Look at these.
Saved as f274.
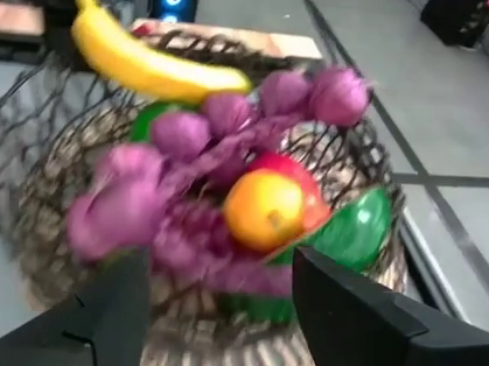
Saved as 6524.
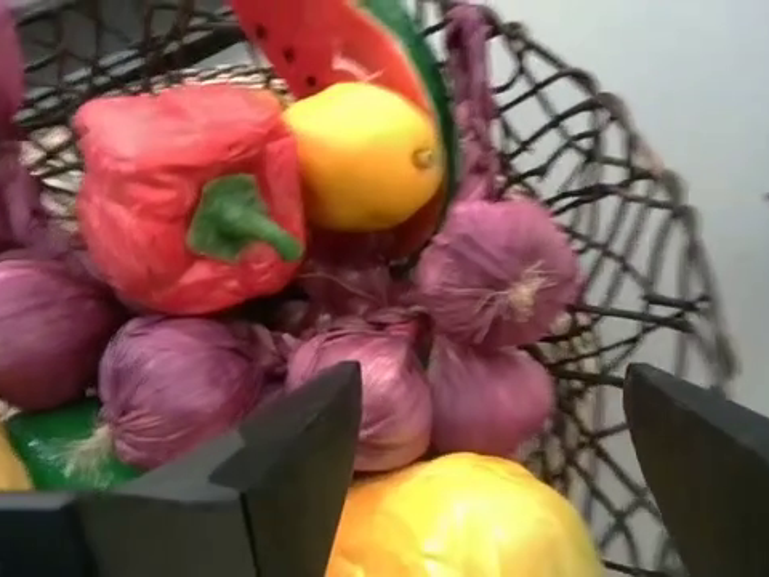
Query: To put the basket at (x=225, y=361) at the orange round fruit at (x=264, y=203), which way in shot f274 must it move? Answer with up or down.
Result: up
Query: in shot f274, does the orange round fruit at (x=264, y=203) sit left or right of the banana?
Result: right
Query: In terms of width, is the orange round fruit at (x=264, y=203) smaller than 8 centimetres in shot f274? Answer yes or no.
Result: yes
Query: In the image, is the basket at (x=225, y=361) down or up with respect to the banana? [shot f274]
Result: down
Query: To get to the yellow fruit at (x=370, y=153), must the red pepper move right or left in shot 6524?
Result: right
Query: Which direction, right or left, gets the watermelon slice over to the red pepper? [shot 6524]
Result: left
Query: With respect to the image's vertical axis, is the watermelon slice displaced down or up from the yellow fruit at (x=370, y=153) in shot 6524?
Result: up
